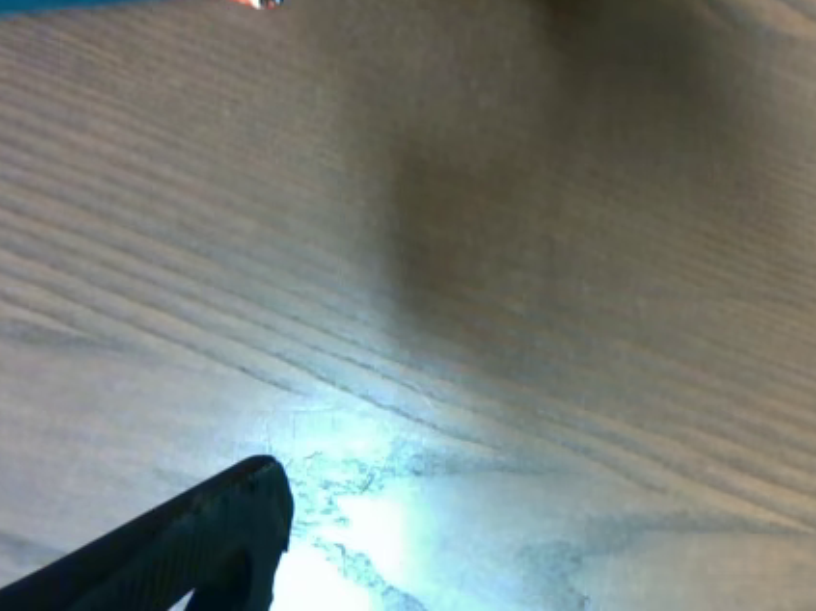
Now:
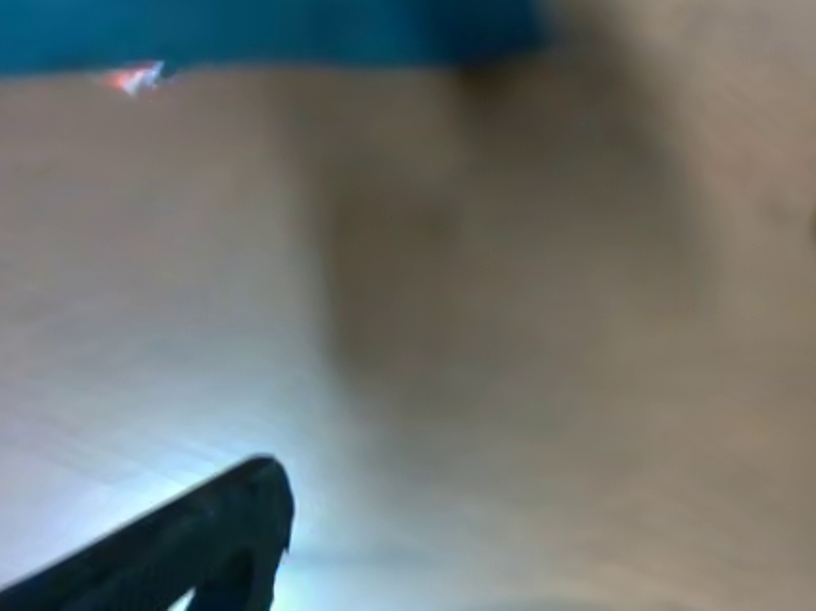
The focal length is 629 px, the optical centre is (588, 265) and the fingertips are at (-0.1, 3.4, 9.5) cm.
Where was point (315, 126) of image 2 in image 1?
[412, 35]
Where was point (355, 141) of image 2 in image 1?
[452, 51]
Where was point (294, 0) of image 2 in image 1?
out of view
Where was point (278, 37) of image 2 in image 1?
out of view
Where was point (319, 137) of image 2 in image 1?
[417, 48]
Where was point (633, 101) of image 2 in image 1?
out of view
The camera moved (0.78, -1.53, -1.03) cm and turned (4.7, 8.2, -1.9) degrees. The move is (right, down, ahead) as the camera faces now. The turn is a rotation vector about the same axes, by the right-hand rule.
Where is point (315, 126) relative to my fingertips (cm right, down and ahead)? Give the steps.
Same point in image 1: (412, 35)
Lens distortion: small
Without the rotation = (412, 35) rotated by (-4.7, -8.2, 1.9) degrees = (324, 75)
Parallax in y = 75 - 126 = -51 px
Pixels from centre = 75 - 265 = -190 px
Depth = (focal length × move down - pixels from centre × move ahead) / parallax = (629 × (-1.53) - (-190) × (-1.03)) / (-51) = (-962.37 - 195.7) / (-51) = -1158.07 / (-51) = 22.7 cm
Right of the camera ≈ -10.0 cm
Down from the camera ≈ -5.1 cm
From the fingertips = (right, down, depth) - fingertips = (-10.0, -5.1, 22.7) - (-0.1, 3.4, 9.5) = (-9.9, -8.5, 13.2) cm
Would closing now pinch that exact spot? no
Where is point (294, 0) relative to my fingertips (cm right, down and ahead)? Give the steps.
Same point in image 1: out of view, so can't triangulate
Estimated depth ≈ 21.3 cm
Right of the camera ≈ -10.1 cm
Down from the camera ≈ -9.1 cm
From the fingertips = (right, down, depth) - fingertips = (-10.1, -9.1, 21.3) - (-0.1, 3.4, 9.5) = (-10.0, -12.5, 11.8) cm
Would closing now pinch that exact spot? no
